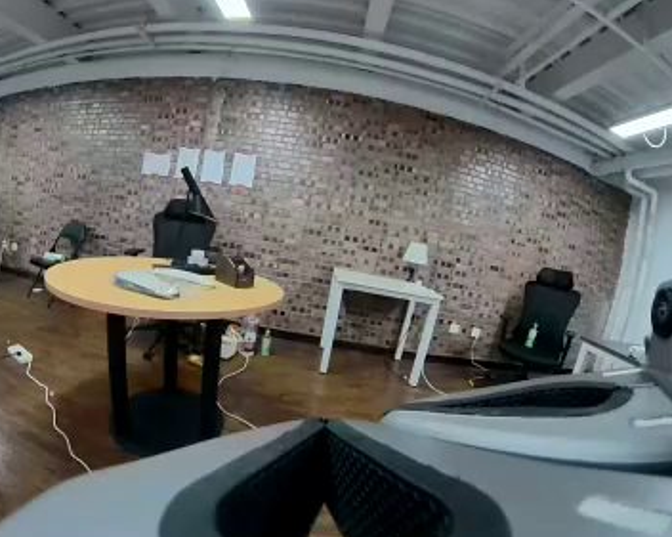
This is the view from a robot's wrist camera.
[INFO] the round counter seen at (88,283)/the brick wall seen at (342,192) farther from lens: the brick wall
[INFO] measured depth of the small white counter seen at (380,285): 211.7 centimetres
